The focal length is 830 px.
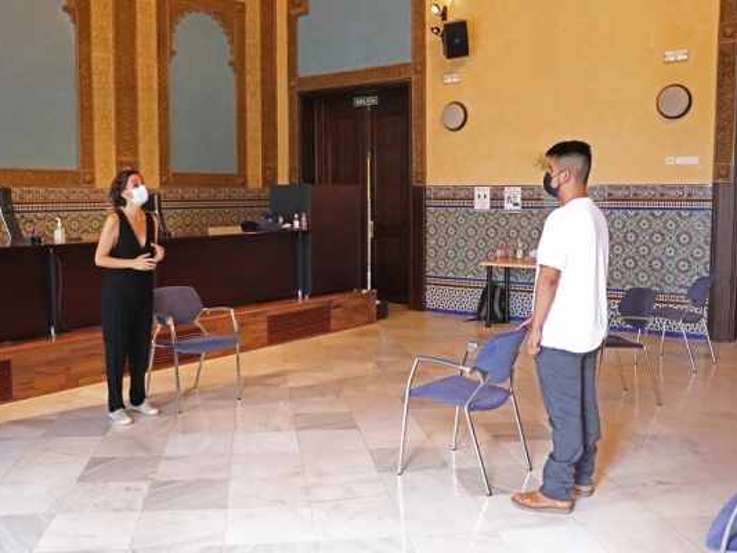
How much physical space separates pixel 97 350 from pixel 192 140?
400 cm

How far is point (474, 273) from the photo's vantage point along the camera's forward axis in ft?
29.7

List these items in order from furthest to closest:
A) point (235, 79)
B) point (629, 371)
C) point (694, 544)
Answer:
point (235, 79) > point (629, 371) > point (694, 544)

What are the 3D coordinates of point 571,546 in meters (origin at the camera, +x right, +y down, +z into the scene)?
(0.82, 1.09, 3.35)

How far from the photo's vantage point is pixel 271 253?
25.3 feet

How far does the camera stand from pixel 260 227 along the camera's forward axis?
25.2 feet

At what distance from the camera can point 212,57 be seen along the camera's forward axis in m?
9.59

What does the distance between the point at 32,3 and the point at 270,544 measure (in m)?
6.43

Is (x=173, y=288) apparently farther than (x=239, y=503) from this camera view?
Yes

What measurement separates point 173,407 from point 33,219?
346 centimetres

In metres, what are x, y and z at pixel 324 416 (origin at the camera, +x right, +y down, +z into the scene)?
(-0.28, 0.88, 5.21)

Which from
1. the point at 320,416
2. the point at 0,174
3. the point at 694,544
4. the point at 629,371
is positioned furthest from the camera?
the point at 0,174

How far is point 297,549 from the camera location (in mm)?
3324

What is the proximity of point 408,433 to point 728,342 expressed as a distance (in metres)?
4.08

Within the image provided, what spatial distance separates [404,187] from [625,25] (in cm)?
301

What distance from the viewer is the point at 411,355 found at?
7.02 metres

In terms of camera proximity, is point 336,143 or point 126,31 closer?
point 126,31

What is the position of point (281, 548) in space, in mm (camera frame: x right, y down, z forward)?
(-350, 1092, 3333)

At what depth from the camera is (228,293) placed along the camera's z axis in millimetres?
7364

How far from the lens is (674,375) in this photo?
20.7ft

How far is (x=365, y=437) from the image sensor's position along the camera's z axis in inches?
188

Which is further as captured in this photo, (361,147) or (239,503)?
(361,147)

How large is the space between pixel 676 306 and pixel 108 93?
6.01 metres
